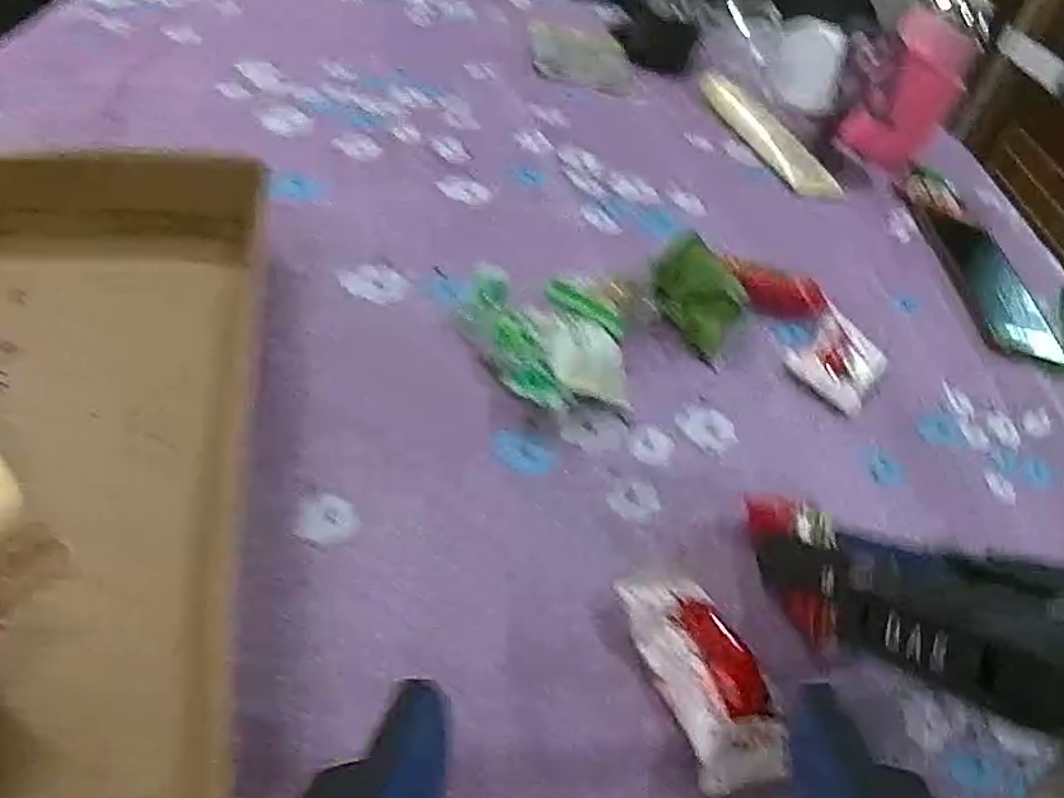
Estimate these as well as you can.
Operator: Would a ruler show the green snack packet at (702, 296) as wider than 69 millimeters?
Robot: No.
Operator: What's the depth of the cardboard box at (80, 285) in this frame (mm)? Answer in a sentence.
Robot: The camera sees the cardboard box at (80, 285) at a depth of 246 millimeters.
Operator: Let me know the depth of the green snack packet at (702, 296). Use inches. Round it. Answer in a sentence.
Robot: From where the picture was taken, the green snack packet at (702, 296) is about 13 inches away.
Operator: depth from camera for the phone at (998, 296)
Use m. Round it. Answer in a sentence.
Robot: Seen from the camera, the phone at (998, 296) lies at a depth of 0.50 meters.
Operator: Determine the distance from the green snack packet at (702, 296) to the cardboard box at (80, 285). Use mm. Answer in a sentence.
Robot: The Euclidean distance from the green snack packet at (702, 296) to the cardboard box at (80, 285) measures 266 millimeters.
